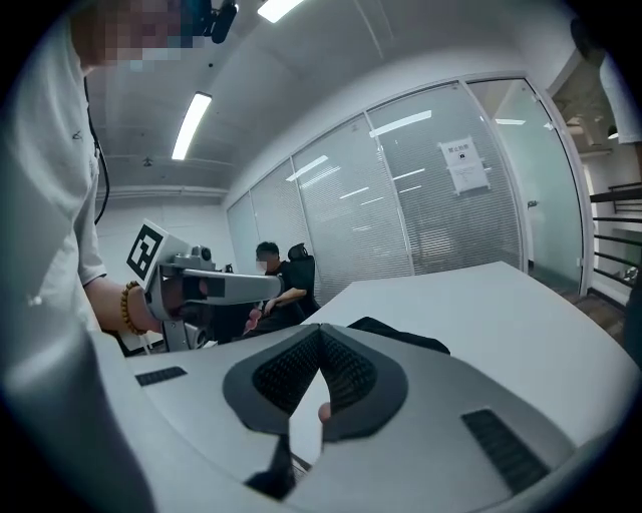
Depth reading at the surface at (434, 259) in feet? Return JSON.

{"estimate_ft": 3.7}

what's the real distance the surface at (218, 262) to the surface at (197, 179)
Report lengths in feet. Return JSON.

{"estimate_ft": 5.7}

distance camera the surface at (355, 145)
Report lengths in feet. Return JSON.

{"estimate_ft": 4.3}

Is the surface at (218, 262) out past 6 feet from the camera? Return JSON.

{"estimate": true}

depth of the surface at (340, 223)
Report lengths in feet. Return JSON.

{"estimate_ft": 5.1}

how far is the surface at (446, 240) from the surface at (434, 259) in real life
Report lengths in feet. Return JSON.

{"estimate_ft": 0.6}

